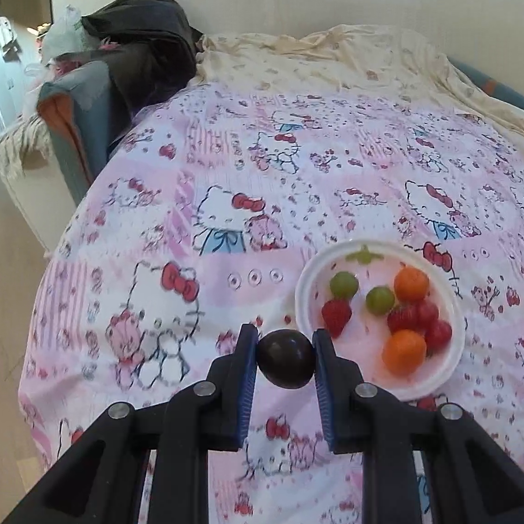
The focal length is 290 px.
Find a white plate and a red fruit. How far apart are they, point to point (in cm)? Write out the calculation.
White plate: pixel (360, 343), depth ≈ 27.9 cm
Red fruit: pixel (337, 312), depth ≈ 27.7 cm
Difference across the image ≈ 4.3 cm
Depth difference = 27.9 − 27.7 = 0.2 cm
Distance = √(difference across the image² + depth difference²) = √(4.3² + 0.2²) = 4.3 cm
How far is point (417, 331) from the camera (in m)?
0.280
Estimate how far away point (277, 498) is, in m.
0.169
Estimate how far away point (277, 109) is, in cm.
62.3
